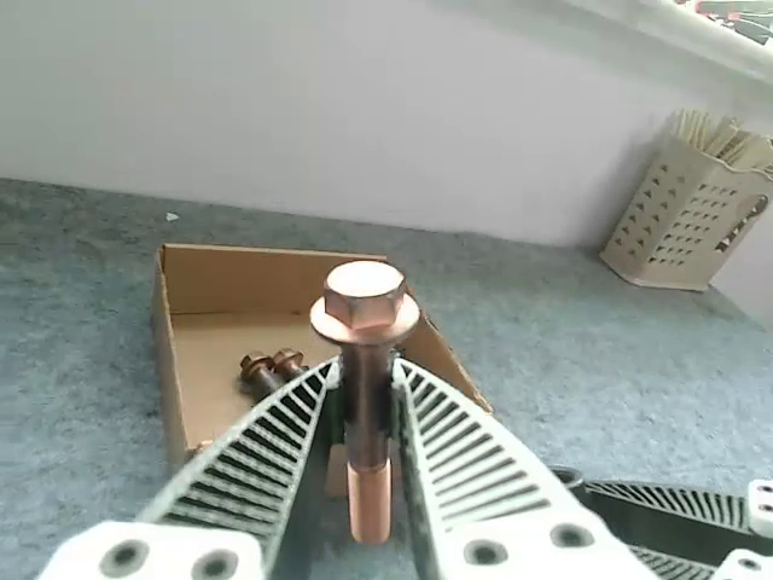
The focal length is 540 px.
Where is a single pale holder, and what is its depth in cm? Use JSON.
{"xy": [683, 206], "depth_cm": 57.6}
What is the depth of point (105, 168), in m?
0.426
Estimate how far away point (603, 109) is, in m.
0.550
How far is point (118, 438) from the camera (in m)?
0.264
